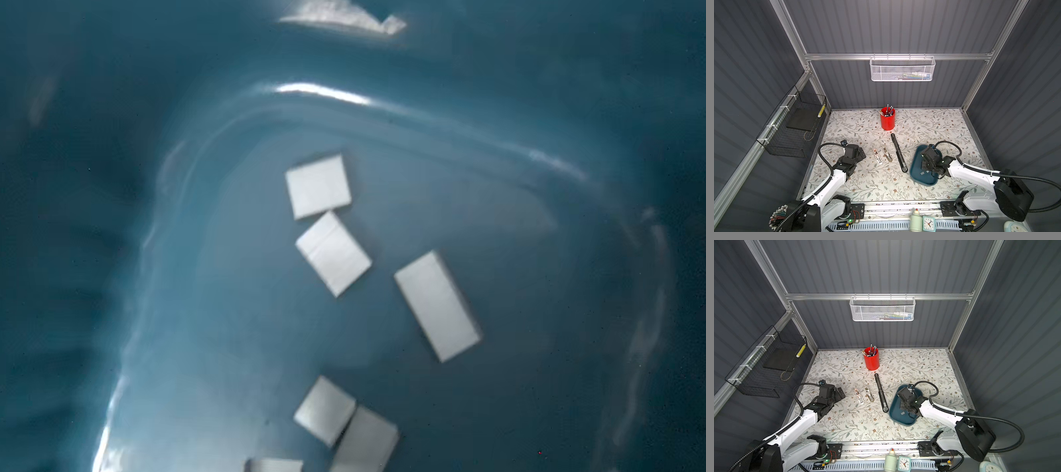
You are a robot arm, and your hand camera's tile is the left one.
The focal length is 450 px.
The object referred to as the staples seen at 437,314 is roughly 26 millimetres long.
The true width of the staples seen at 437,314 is 14 millimetres.
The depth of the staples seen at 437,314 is 121 millimetres.
